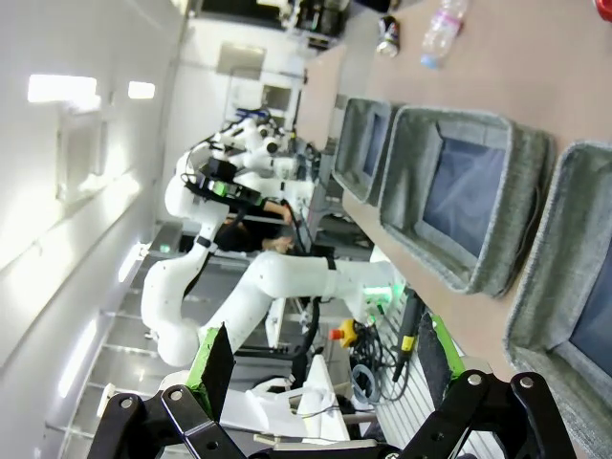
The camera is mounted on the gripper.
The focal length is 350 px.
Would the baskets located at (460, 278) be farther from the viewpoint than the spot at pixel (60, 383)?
No

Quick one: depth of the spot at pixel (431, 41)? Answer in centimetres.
54.9 cm

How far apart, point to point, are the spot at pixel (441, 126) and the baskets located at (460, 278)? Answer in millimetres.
292 mm

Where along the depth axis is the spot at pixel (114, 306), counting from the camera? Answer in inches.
145.7 in

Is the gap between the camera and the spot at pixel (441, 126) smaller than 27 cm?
No

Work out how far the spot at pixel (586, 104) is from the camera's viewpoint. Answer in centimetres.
27.8 cm

